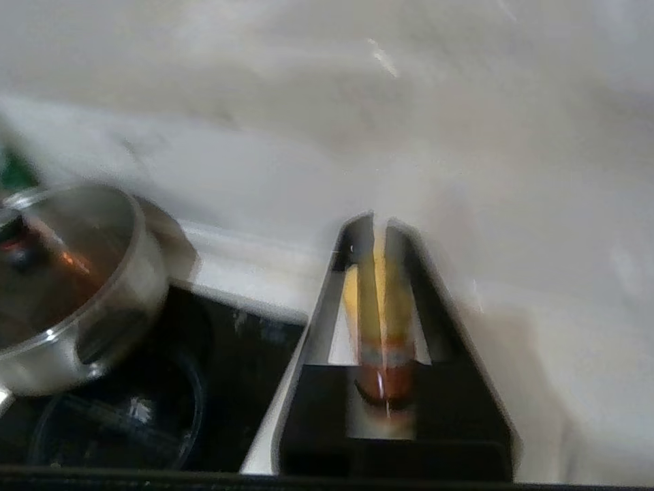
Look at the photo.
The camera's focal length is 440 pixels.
Operator: What distance separates pixel column 242, row 22 from the camera?
Robot: 34.5 cm
Operator: Range to pixel column 189, row 294?
Robot: 58.6 cm
Operator: Along the viewing direction, how far away is pixel column 81, row 295?
Robot: 50.6 cm
Operator: distance camera pixel column 337, row 73
Robot: 35.1 cm
Operator: distance from camera to pixel column 211, row 141?
Robot: 46.4 cm
Operator: Please report the distance between the lens and pixel column 629, row 147.
Robot: 31.1 cm
